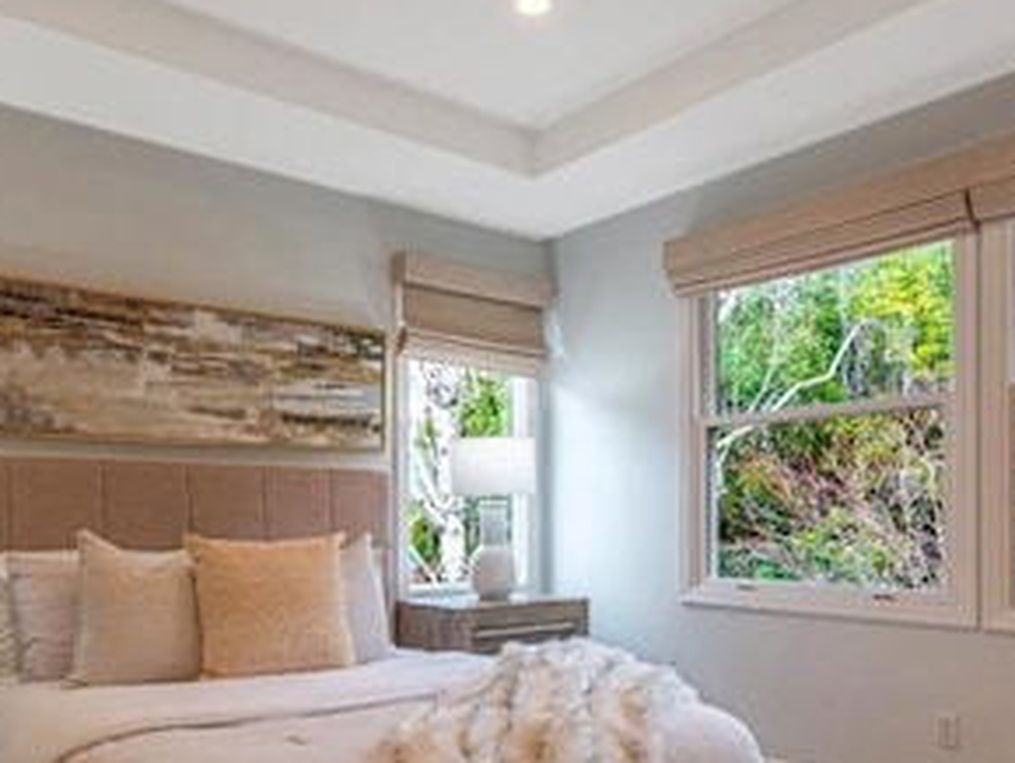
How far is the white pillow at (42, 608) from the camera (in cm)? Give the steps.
Opposite edges: (42, 551), (42, 681)
True size: about 38.5 cm
Size in pixels = 681 - 551 = 130 px
Focal length: about 960 px
Depth = focal length * true size / size in pixels = 960 * 38.5 / 130 = 284.3 cm
